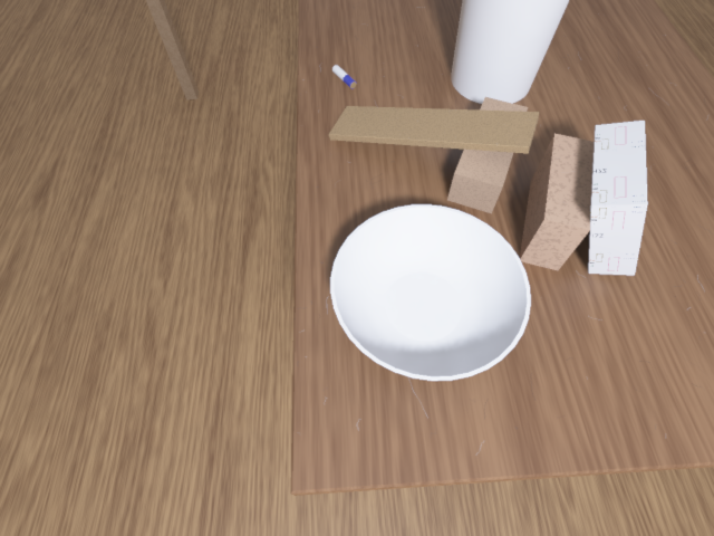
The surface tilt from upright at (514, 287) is 28 deg.
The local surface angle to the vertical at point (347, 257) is 28 deg.
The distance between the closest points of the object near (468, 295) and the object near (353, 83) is 25.1 cm.
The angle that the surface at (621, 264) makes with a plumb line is 0 deg.
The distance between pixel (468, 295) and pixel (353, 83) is 33.8 cm.
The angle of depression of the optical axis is 59 deg.
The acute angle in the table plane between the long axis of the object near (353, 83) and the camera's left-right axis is 55 deg.
